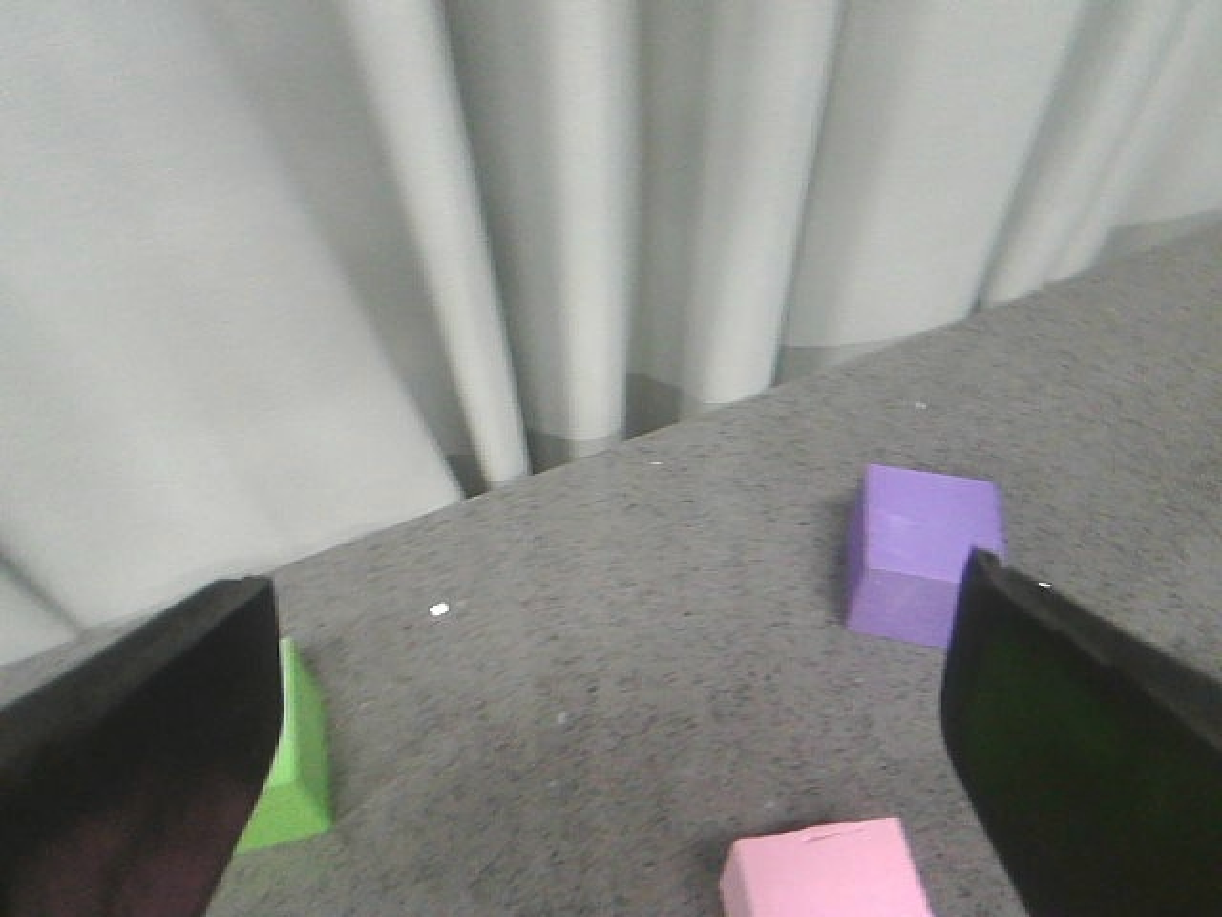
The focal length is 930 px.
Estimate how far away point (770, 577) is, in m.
0.479
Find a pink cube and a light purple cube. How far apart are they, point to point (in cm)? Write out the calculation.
Pink cube: at (829, 870), depth ~ 33.4 cm
Light purple cube: at (919, 524), depth ~ 43.0 cm
Difference across the image ~ 12.8 cm
Depth difference = 43.0 - 33.4 = 9.6 cm
Distance = sqrt(difference across the image**2 + depth difference**2) = sqrt(12.8**2 + 9.6**2) = 16.0 cm
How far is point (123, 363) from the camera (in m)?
0.365
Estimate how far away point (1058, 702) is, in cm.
8.0
